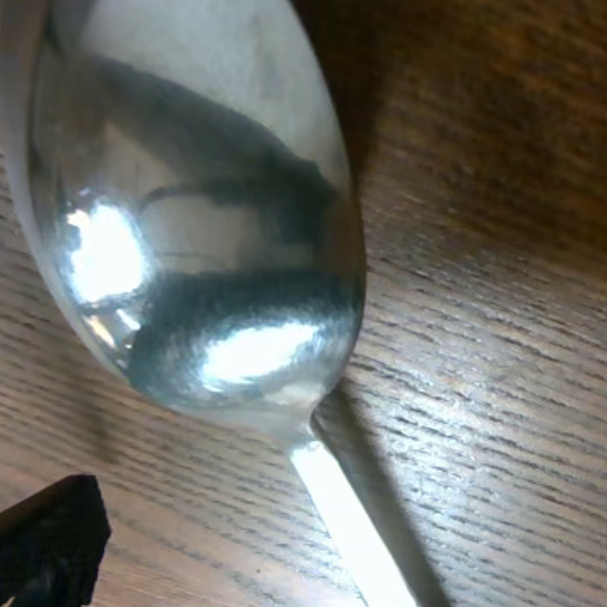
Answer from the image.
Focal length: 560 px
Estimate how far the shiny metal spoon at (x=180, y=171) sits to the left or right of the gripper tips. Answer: Left: 0.7 in
